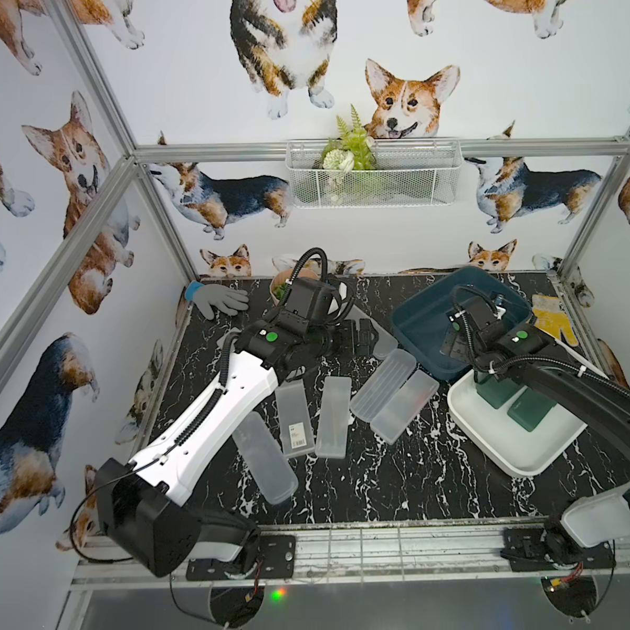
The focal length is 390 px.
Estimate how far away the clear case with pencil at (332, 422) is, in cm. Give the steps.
Opposite edges: (329, 459), (336, 385)
Actual size ≈ 17.6 cm
Size in the image = sqrt((336 - 329)^2 + (459 - 385)^2) = 74 px
Depth = focal length * actual size / size in the image = 390 * 17.6 / 74 = 92.8 cm
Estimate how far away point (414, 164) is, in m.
0.965
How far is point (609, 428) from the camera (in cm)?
48.3
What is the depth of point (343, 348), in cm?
67.7
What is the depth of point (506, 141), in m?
0.964
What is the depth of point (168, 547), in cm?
41.8
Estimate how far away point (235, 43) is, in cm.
79.6
